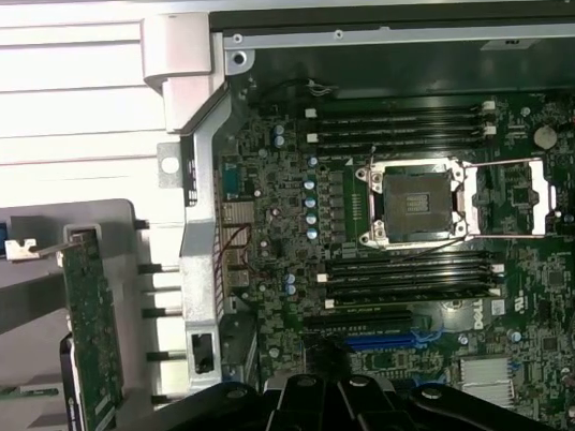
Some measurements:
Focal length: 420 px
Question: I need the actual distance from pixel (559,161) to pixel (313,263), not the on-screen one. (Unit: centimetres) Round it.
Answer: 23

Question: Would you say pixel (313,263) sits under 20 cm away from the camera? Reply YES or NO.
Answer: NO

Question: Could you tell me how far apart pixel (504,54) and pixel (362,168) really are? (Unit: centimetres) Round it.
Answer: 14

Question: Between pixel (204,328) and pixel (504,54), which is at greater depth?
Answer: pixel (504,54)

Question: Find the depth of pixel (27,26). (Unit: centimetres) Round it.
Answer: 38

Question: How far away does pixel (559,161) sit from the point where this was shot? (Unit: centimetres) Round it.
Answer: 36

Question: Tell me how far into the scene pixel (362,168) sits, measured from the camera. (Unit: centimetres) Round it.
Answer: 36

